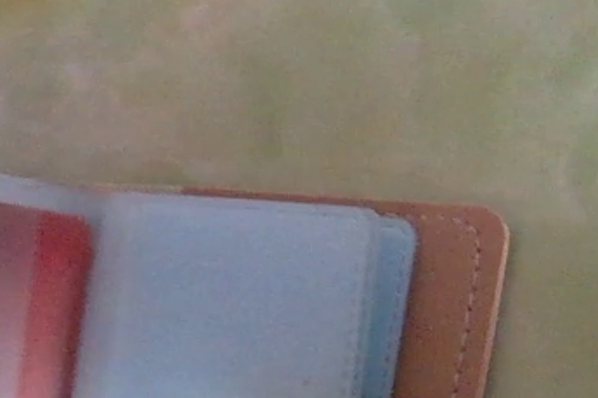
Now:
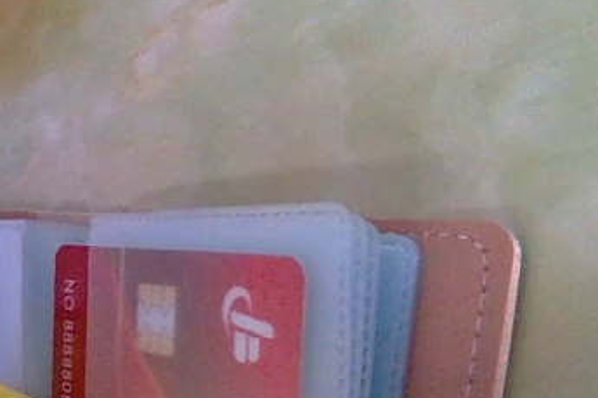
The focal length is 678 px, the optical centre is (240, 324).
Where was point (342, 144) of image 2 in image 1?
[409, 115]
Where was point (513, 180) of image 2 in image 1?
[586, 163]
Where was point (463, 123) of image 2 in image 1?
[538, 104]
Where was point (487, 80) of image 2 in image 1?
[565, 64]
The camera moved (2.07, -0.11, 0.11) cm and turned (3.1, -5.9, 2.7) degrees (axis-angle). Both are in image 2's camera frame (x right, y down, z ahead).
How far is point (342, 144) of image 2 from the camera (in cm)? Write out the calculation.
In image 1: (409, 115)
Lens distortion: small
Without the rotation = (409, 115) rotated by (-3.1, 5.9, -2.7) degrees = (473, 139)
Disparity in x = 473 − 342 = 131 px
Pixels from centre = 473 − 240 = 233 px
Depth = (focal length × move right − pixels from centre × move ahead) ÷ disparity = (678 × 2.07 − 233 × 0.11) ÷ 131 = (1403.46 − 25.63) ÷ 131 = 1377.83 ÷ 131 = 10.5 cm
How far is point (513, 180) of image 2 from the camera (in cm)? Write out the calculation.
In image 1: (586, 163)
Lens distortion: small
Without the rotation = (586, 163) rotated by (-3.1, 5.9, -2.7) degrees = (666, 174)
Disparity in x = 666 − 513 = 153 px
Pixels from centre = 666 − 240 = 426 px
Depth = (focal length × move right − pixels from centre × move ahead) ÷ disparity = (678 × 2.07 − 426 × 0.11) ÷ 153 = (1403.46 − 46.86) ÷ 153 = 1356.6 ÷ 153 = 8.9 cm
